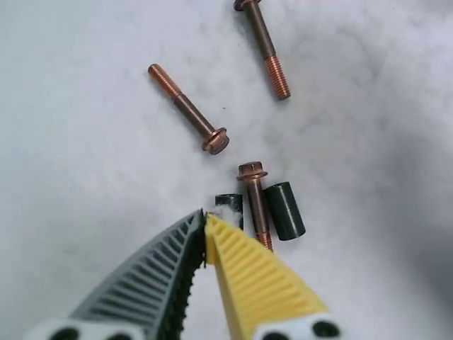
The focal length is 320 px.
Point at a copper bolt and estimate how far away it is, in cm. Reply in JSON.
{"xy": [216, 142], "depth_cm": 20.7}
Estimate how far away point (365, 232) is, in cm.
20.7
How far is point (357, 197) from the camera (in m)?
0.208
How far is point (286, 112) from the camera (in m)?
0.216
